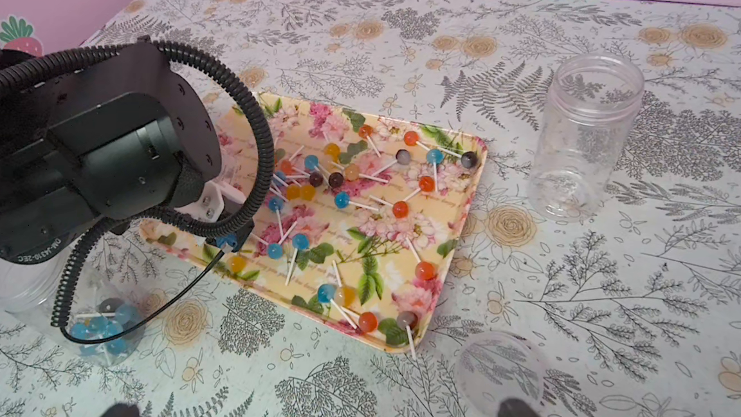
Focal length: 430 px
Pulling the grey fern-print table cover at column 727, row 315 toward the side edge of the photo it's farthest from: left or right?
A: right
B: left
B
If we cropped this photo down to only its right half, would the part of the grey fern-print table cover at column 727, row 315 still be in it?
A: yes
B: no
A
If you covered the right half of this photo with your hand, would most of the jar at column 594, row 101 still be visible?
A: yes
B: no
B
